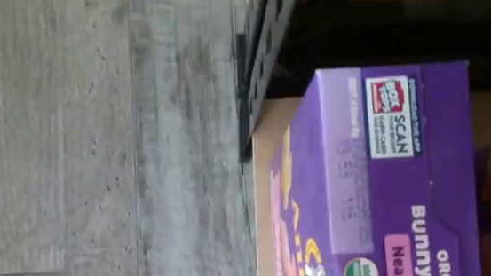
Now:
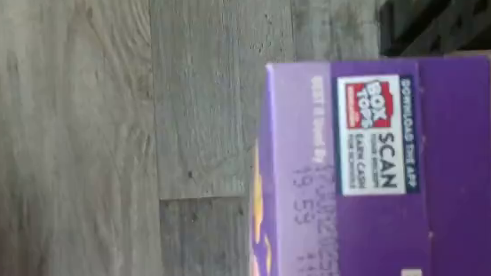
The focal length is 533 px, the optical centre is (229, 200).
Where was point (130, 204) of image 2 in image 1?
out of view
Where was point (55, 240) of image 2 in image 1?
out of view
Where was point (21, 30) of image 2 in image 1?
out of view
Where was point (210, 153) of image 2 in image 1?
[23, 216]
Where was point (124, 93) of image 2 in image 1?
out of view
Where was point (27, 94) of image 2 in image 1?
out of view
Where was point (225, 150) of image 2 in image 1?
[42, 213]
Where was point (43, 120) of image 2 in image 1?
out of view
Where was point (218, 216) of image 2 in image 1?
out of view
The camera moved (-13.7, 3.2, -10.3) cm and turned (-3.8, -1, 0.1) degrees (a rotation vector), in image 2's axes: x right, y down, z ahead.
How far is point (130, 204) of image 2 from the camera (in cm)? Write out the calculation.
Same point in image 1: out of view, so can't triangulate
Depth ≈ 52.7 cm
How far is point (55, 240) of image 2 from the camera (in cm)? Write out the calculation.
Same point in image 1: out of view, so can't triangulate
Depth ≈ 52.4 cm
